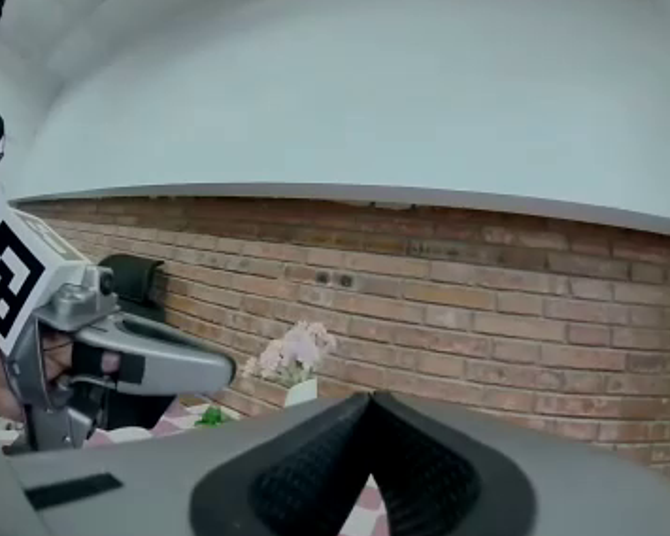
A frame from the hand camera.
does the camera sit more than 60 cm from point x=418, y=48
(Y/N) Y
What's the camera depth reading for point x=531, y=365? 56.9 cm
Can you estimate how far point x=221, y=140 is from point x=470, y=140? 81.4 cm
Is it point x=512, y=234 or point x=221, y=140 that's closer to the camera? Point x=512, y=234
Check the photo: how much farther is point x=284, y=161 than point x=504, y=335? 19.0 cm
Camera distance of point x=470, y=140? 61.4 cm
